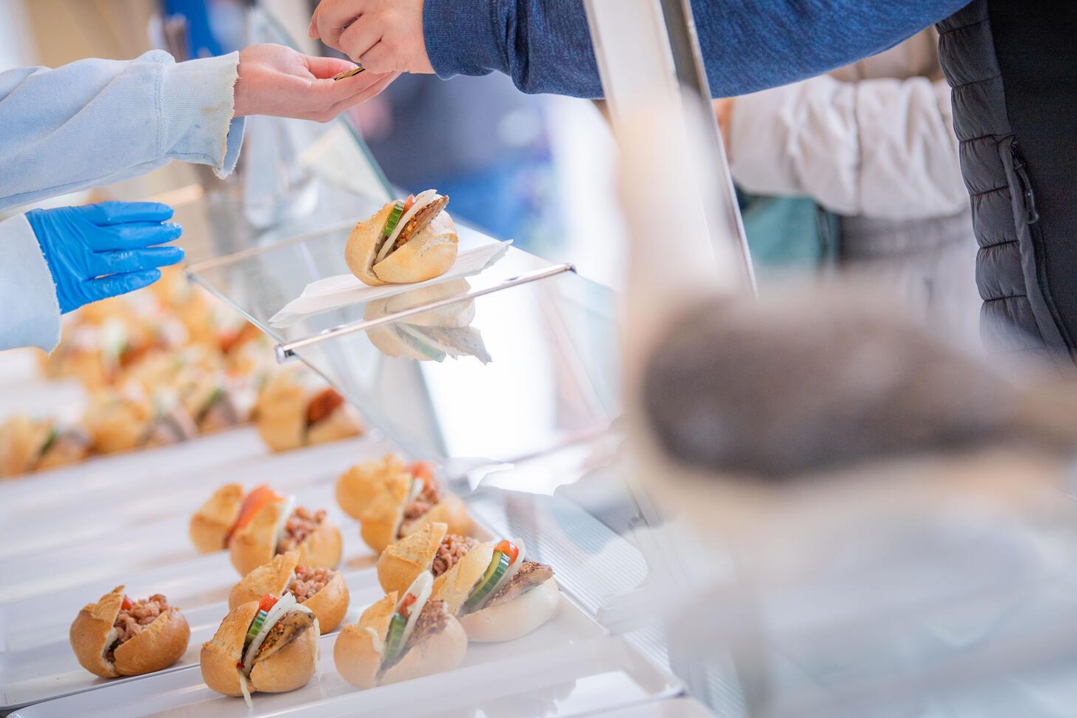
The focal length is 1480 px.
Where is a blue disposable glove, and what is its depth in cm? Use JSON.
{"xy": [105, 247], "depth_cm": 137.9}
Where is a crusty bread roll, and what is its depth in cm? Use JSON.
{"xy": [372, 647], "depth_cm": 111.0}
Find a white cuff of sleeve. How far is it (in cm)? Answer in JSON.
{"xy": [14, 286], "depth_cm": 123.8}
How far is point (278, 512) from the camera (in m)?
1.44
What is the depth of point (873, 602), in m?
0.76
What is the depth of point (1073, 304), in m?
1.27
